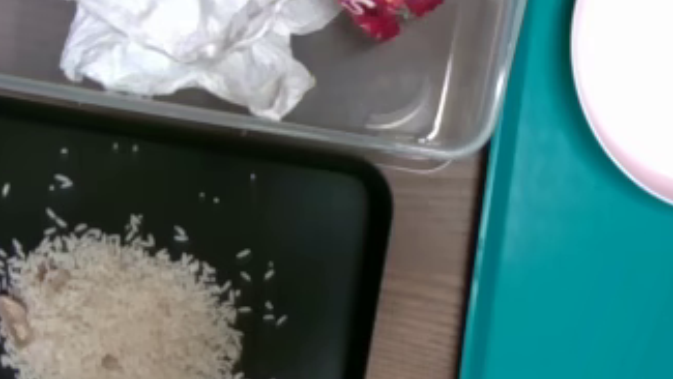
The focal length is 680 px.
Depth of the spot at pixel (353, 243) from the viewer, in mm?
I'd say 380mm.
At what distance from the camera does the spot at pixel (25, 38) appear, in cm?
37.9cm from the camera.
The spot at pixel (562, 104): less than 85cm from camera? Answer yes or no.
yes
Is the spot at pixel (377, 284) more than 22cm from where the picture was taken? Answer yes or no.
yes
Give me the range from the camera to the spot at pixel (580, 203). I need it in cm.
Depth: 37.6cm.
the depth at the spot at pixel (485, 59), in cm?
Depth: 35.5cm.
